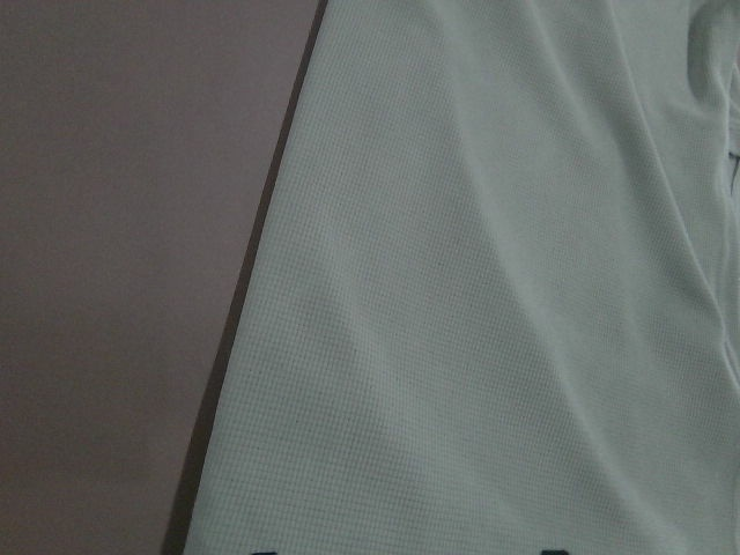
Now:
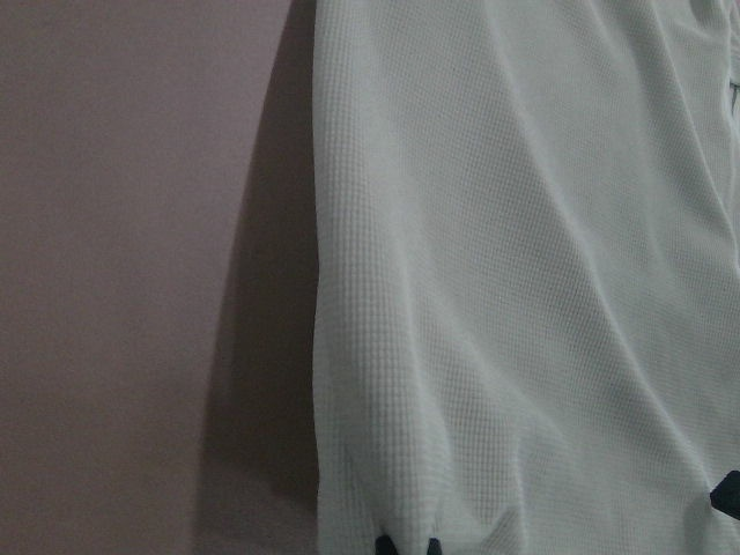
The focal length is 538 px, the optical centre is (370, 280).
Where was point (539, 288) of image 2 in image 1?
[505, 376]
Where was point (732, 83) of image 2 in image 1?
[733, 155]
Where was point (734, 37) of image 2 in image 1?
[735, 109]
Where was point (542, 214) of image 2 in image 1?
[510, 306]
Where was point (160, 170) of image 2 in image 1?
[152, 290]
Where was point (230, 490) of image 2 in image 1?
out of view
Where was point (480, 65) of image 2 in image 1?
[453, 170]
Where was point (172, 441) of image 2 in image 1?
[151, 522]
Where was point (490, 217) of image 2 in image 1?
[458, 311]
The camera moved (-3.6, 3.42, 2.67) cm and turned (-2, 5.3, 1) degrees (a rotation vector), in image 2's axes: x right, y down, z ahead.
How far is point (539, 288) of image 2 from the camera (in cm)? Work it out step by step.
In image 1: (505, 376)
Lens distortion: small
Corrected for the turn = (505, 376) rotated by (2, -5.3, -1) degrees = (454, 353)
Parallax in x = 454 − 539 = -85 px
Pixels from centre = 454 − 370 = 84 px
Depth = (focal length × move right − pixels from centre × move ahead) ÷ parallax = (538 × (-3.6) − 84 × 2.67) ÷ (-85) = (-1936.8 − 224.28) ÷ (-85) = -2161.08 ÷ (-85) = 25.4 cm
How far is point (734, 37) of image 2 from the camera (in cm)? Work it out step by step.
In image 1: (735, 109)
Lens distortion: small
Corrected for the turn = (735, 109) rotated by (2, -5.3, -1) degrees = (667, 93)
Parallax in x = 667 − 734 = -67 px
Pixels from centre = 667 − 370 = 297 px
Depth = (focal length × move right − pixels from centre × move ahead) ÷ parallax = (538 × (-3.6) − 297 × 2.67) ÷ (-67) = (-1936.8 − 792.99) ÷ (-67) = -2729.79 ÷ (-67) = 40.7 cm
